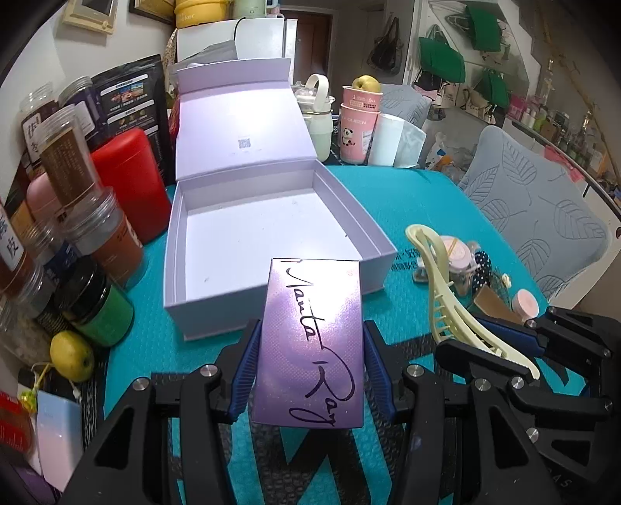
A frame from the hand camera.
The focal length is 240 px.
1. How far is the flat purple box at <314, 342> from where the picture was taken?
10.7 centimetres
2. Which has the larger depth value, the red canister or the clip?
the red canister
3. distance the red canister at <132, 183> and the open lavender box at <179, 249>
11.4 centimetres
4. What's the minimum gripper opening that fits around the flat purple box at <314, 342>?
4.9 centimetres
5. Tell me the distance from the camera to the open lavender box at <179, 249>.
24.2 centimetres
